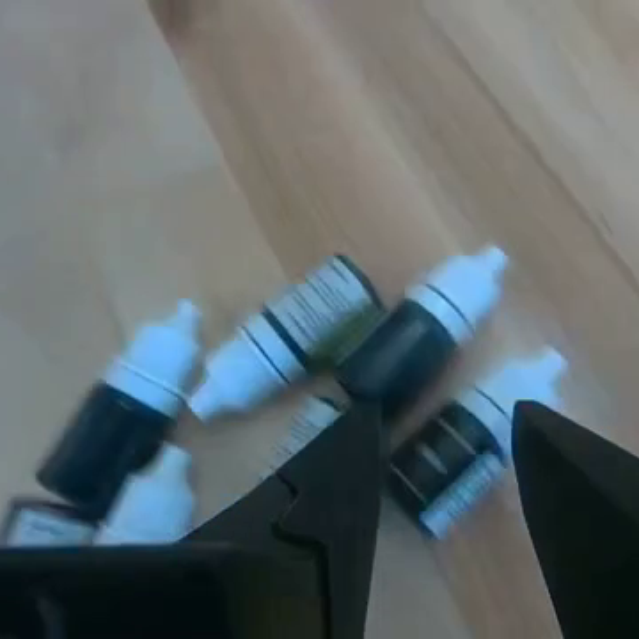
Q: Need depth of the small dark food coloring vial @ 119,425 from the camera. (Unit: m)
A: 0.122 metres
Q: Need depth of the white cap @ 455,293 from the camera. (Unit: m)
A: 0.130 metres
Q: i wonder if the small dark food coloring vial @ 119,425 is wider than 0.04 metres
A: no
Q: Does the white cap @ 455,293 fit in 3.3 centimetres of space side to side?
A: yes
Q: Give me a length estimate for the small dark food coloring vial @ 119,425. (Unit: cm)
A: 4.8 centimetres
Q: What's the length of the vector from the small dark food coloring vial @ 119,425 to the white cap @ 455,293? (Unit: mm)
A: 78 millimetres
